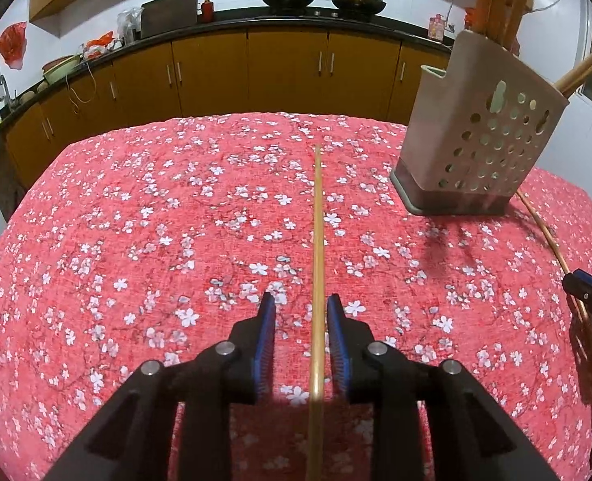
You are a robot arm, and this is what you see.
Prompt: distance from camera to the beige perforated utensil holder? If it isn't there, say "None".
Response: The depth is 12.6 cm.

Prompt: Where in the image do you see the red flowered tablecloth, and how far from the camera (in centimeters)? If it isn't there, say "None".
Response: (139, 240), 15.4 cm

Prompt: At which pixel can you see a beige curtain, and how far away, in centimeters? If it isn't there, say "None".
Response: None

Prompt: At which pixel can you see a wooden chopstick, and how far away, in centimeters? If it isn't there, say "None".
Response: (318, 228), 16.1 cm

